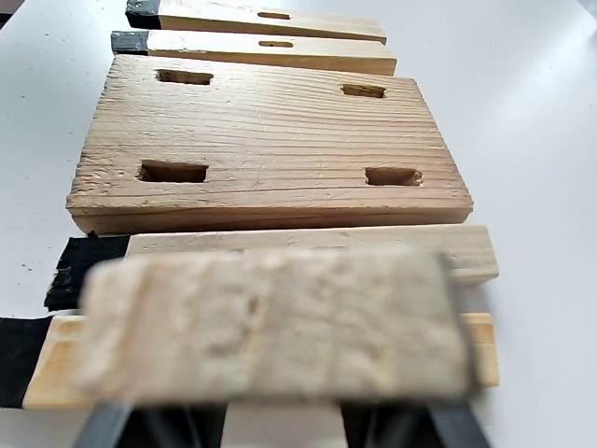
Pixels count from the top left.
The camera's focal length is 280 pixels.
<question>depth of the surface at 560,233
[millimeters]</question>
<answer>The camera is 181 millimeters from the surface at 560,233.</answer>
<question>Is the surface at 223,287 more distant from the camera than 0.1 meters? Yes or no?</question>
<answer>no</answer>
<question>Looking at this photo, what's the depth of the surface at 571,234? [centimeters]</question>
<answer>Estimated at 18.2 centimeters.</answer>
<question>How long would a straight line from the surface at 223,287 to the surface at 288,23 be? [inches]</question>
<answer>roughly 9.0 inches</answer>
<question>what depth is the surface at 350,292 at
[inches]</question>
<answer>2.4 inches, roughly.</answer>
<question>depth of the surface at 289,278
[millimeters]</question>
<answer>64 millimeters or so.</answer>
